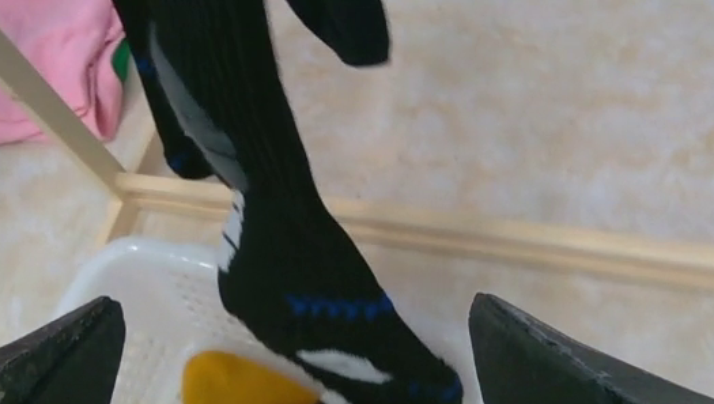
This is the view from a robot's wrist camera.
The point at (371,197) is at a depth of 46.9 cm.
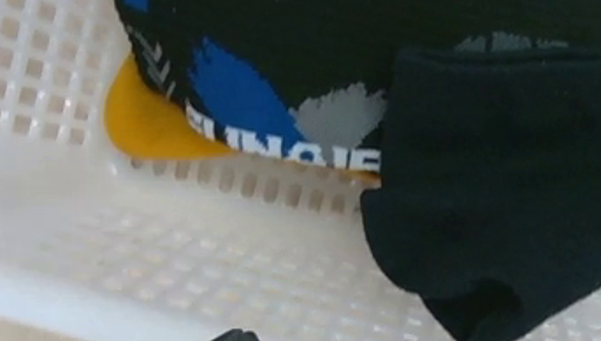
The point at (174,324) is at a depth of 23.4 cm.
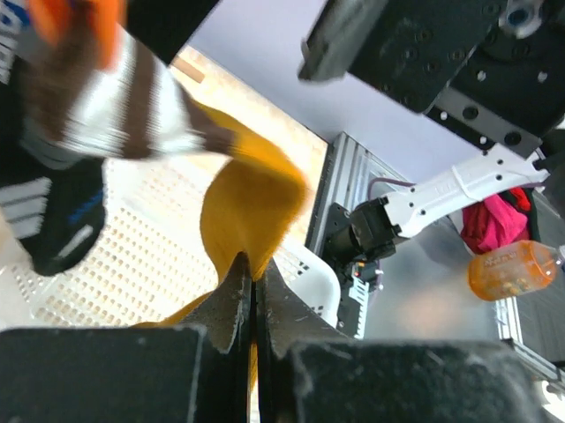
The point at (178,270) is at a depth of 50.4 cm.
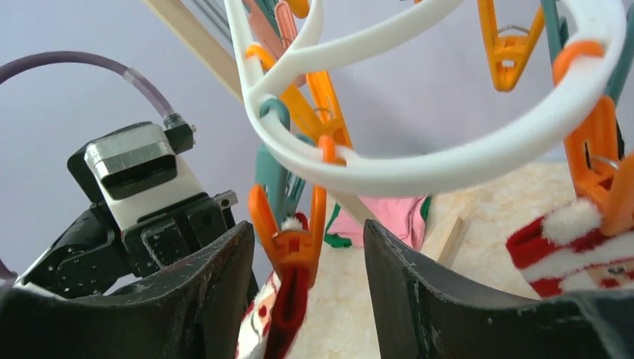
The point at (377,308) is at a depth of 11.8 cm.
